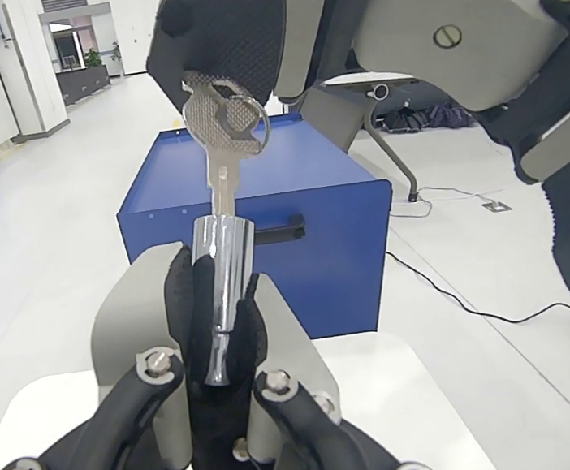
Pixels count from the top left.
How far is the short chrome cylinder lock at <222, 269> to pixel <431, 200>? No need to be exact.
2781 mm
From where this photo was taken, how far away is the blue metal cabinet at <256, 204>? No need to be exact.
579 mm
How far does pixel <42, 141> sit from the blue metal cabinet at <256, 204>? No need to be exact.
6269 mm
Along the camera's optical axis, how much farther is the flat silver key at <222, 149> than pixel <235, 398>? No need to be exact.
29 mm
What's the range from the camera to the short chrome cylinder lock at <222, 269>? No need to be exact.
116 mm
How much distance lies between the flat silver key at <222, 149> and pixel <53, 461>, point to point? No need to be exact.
102 mm
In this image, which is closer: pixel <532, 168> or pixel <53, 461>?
pixel <53, 461>
